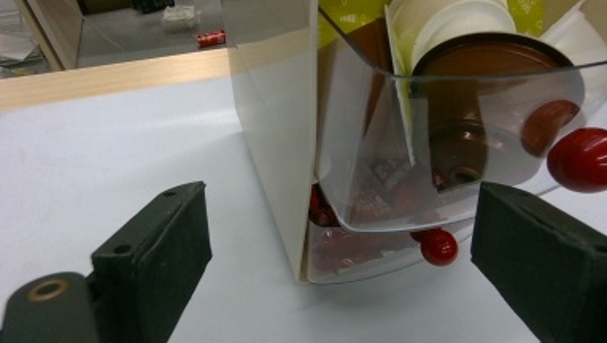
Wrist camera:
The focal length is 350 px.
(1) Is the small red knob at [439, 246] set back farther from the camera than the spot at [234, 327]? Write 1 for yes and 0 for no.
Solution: 0
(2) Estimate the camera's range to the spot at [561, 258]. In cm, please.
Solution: Estimated at 6.6 centimetres.
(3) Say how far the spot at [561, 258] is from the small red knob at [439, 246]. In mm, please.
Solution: About 95 millimetres apart.
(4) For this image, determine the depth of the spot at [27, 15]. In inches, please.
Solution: Depth: 52.0 inches.
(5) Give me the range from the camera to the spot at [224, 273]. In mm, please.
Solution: That's 211 millimetres.
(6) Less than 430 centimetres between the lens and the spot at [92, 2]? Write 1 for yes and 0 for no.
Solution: 1
